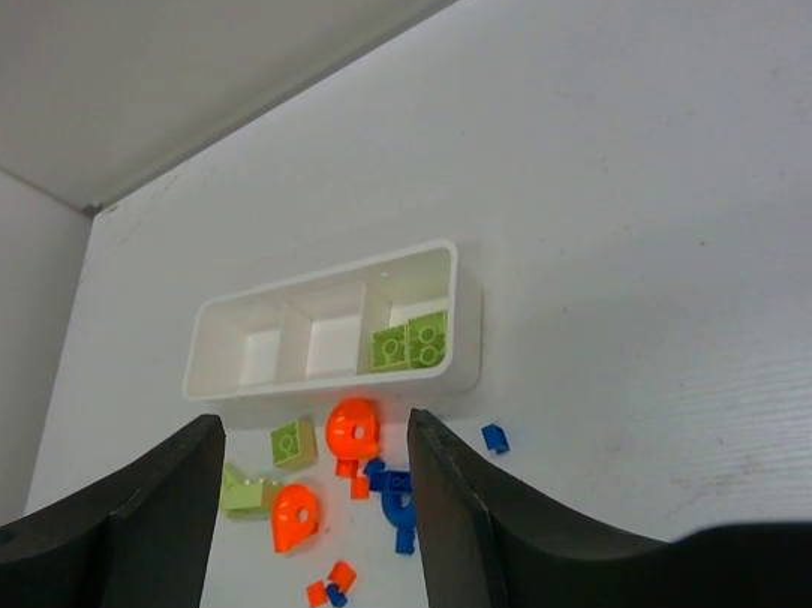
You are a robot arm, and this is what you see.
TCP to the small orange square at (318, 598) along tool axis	60 mm
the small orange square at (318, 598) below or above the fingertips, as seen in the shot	below
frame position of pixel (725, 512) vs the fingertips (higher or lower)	lower
